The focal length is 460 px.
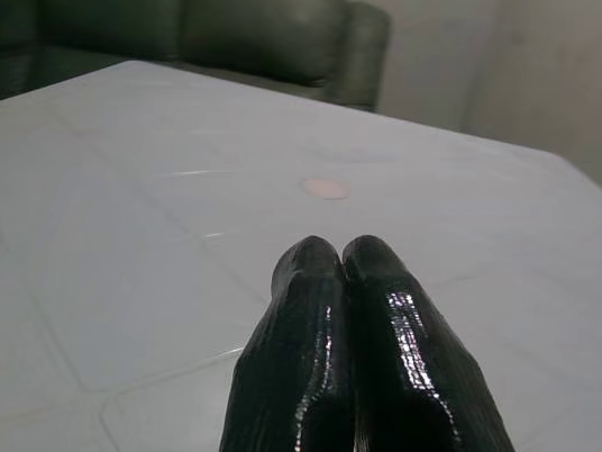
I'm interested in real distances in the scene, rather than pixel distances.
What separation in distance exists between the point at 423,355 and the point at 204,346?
190mm

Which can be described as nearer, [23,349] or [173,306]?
[23,349]

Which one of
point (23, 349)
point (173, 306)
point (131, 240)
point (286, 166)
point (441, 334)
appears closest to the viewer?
point (441, 334)

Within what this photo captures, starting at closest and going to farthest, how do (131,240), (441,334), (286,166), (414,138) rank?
1. (441,334)
2. (131,240)
3. (286,166)
4. (414,138)

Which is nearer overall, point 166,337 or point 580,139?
point 166,337

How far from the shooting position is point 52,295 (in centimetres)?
24.9

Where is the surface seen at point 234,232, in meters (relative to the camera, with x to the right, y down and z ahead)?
(-0.051, 0.005, 0.347)

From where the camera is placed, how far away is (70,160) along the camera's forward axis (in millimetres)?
408

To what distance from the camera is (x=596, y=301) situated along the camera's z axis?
0.354 meters

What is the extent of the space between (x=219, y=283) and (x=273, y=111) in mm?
553

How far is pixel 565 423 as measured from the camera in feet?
0.765

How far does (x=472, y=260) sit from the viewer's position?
1.240 feet

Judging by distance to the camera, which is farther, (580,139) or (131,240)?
(580,139)

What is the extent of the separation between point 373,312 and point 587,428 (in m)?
0.229

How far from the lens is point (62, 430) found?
0.183 metres

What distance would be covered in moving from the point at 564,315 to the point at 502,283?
0.046 m

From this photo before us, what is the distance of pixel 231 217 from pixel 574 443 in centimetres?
26.2

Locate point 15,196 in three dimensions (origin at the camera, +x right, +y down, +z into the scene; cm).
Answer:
(-21.3, -2.2, 33.8)

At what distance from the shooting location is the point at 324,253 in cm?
8.8

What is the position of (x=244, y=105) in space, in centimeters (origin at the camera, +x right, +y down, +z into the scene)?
(-10.0, -21.3, 80.9)

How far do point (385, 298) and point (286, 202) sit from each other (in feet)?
1.120

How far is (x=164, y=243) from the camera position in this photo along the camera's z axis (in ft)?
1.039

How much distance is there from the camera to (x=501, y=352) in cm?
27.6
